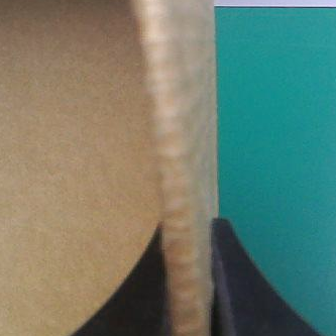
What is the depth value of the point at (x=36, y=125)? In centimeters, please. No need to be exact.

Estimated at 20cm.

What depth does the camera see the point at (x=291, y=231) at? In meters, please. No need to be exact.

Somewhere near 0.43m.

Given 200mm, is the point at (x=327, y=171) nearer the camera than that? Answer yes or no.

no

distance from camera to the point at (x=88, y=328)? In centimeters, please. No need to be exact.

8cm or so.

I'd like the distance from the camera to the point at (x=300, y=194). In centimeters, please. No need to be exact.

I'd estimate 45cm.

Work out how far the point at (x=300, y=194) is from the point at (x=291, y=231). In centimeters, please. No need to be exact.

approx 4cm

